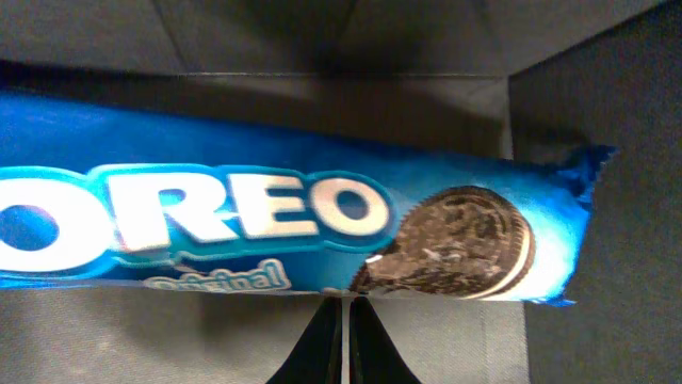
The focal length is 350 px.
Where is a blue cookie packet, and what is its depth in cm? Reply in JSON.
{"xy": [160, 202], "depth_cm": 7.3}
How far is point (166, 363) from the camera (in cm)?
10.6
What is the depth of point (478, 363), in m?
0.135
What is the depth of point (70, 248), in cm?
7.1
